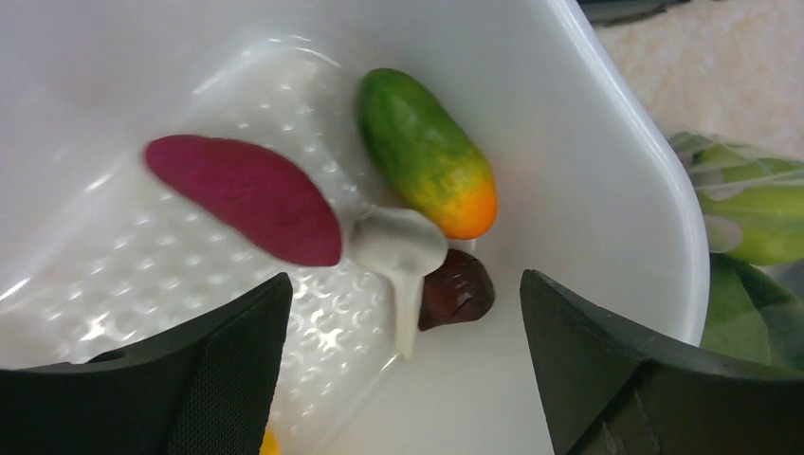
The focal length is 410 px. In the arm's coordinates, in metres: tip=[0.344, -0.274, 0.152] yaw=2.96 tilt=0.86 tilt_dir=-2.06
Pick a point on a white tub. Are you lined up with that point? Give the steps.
White tub: at (126, 71)
Going straight down, the gripper lands at: (344, 247)
Offset right in the image ≈ -0.115 m
Offset up in the image ≈ 0.096 m
Image right, in the arm's axes = (cos(yaw), sin(yaw)) = (cos(2.96), sin(2.96)) = (-0.984, 0.181)
Image up, in the arm's axes = (-sin(yaw), cos(yaw)) = (-0.181, -0.984)
Move = offset right × image right + offset up × image up = -0.115 × (-0.984, 0.181) + 0.096 × (-0.181, -0.984) = (0.096, -0.115) m
Goal = tip + move = (0.344, -0.274) + (0.096, -0.115) = (0.440, -0.389) m
Distance to move = √(0.096² + (-0.115)²) = 0.150 m
Lined up (within 0.02 m)? 0.150 ≥ 0.02, so no
